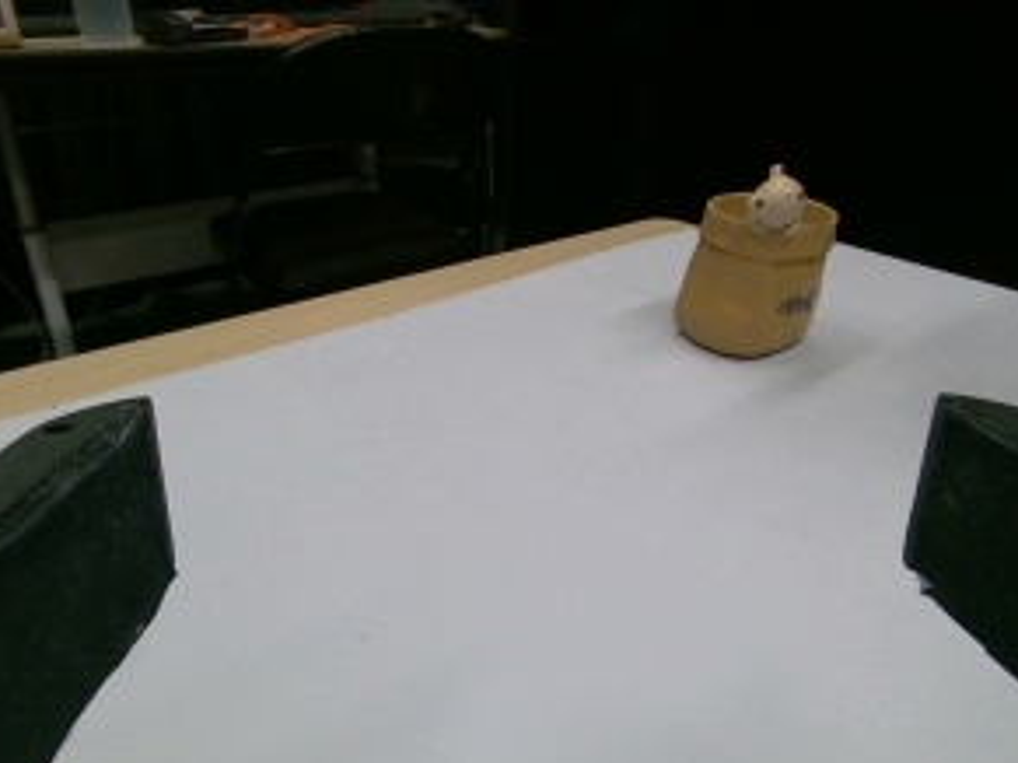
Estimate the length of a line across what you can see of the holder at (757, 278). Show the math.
Real span ≈ 7.1 cm
Edge pixels: (695, 258), (816, 291)
Span in the image = sqrt((816 - 695)^2 + (291 - 258)^2) = 125 px
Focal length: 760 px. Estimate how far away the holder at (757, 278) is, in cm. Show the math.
Depth = focal length * real span / span in the image = 760 * 7.1 / 125 = 43.2 cm
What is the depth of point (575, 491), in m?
0.33
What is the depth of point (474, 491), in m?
0.33
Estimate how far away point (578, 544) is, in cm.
29.9
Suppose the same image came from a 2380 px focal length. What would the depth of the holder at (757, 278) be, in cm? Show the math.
Depth = focal length * real span / span in the image = 2380 * 7.1 / 125 = 135.2 cm
